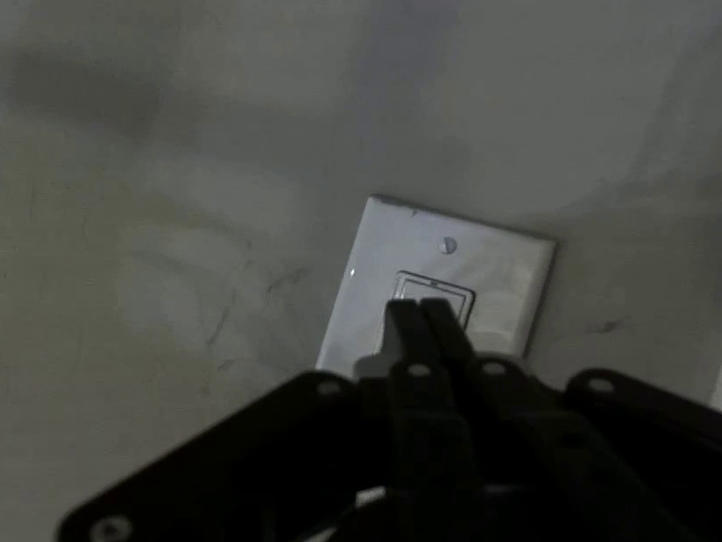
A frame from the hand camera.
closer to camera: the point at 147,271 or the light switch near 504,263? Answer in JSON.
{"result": "light switch near 504,263"}
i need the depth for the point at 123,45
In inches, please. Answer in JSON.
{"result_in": 13.0}
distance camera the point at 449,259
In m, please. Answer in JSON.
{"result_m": 0.271}
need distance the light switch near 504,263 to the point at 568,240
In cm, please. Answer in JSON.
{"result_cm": 2.7}
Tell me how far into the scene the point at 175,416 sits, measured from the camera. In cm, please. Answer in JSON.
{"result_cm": 29.9}
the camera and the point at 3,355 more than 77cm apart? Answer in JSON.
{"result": false}
